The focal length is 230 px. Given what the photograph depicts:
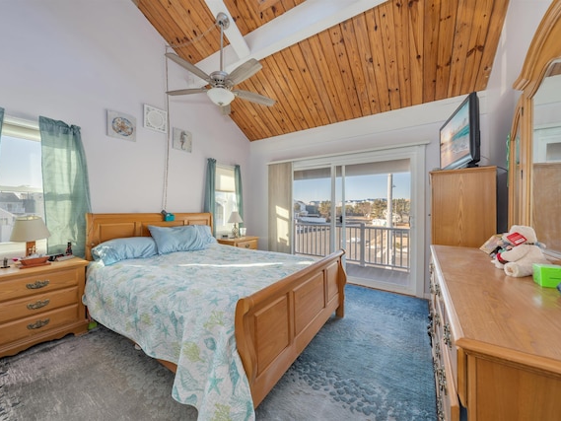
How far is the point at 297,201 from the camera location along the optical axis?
467 centimetres

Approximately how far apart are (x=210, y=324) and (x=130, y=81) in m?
3.42

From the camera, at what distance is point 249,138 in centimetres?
503

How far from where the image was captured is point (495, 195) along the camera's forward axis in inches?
81.6

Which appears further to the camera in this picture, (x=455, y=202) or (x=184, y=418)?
(x=455, y=202)

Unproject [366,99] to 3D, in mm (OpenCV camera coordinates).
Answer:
(1301, -1696, 3492)

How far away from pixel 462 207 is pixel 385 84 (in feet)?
6.73

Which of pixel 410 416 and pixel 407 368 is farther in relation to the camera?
pixel 407 368

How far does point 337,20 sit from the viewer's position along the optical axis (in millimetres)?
2509

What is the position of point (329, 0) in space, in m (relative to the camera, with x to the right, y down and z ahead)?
(0.52, -2.23, 2.43)

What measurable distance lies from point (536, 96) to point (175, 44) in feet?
13.7

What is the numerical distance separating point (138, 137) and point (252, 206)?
257 centimetres

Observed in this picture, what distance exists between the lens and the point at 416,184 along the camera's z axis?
340cm

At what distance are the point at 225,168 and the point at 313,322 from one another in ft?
11.0

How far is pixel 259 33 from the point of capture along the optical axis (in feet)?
9.73

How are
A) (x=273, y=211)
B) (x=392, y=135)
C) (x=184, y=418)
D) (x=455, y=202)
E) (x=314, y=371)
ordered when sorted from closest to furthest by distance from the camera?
(x=184, y=418), (x=314, y=371), (x=455, y=202), (x=392, y=135), (x=273, y=211)

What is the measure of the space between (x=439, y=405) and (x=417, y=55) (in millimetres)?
3435

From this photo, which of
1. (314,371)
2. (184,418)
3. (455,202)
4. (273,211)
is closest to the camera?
(184,418)

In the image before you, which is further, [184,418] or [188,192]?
[188,192]

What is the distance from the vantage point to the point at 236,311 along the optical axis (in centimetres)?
121

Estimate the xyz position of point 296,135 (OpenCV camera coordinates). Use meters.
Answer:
(0.31, -1.49, 4.53)

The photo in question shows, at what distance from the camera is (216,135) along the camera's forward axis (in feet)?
14.1

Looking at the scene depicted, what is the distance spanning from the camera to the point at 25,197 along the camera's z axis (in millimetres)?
2378
